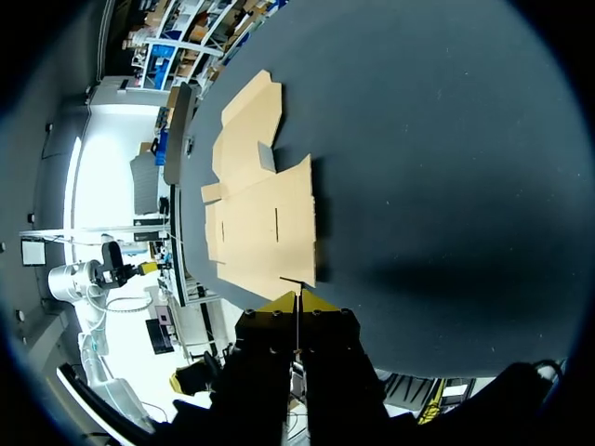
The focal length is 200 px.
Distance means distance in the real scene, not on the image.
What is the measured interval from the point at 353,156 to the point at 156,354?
3569 mm

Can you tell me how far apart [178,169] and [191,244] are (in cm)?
145.2

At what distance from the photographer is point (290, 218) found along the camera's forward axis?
0.784ft

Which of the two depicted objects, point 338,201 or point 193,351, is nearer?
point 338,201

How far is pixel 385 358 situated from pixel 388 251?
0.367ft

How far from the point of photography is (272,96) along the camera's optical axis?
10.37 inches

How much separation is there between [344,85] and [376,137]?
3.08 inches

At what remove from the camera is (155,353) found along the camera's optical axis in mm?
1909

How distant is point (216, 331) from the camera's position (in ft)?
9.78

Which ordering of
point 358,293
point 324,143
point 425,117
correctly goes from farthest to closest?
point 324,143, point 358,293, point 425,117

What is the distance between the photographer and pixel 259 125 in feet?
0.95

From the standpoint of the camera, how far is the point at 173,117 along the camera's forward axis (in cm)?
154.1

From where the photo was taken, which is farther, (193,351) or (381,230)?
(193,351)

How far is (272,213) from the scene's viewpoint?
26.5 centimetres

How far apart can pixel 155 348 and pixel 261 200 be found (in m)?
3.41

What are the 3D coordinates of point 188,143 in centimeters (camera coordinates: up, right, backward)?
(32.8, -45.7, -66.6)

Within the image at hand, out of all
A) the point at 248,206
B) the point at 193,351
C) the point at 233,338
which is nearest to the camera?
the point at 248,206

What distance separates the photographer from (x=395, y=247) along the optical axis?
5.87 inches

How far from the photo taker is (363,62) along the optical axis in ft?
0.49

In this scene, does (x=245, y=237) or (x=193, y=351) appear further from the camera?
(x=193, y=351)

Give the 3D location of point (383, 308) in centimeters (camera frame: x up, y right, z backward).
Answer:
(-7.8, 7.7, -15.5)

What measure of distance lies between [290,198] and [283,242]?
57 mm

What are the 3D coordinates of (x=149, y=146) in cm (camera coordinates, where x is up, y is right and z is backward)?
(134.3, -261.9, -247.8)
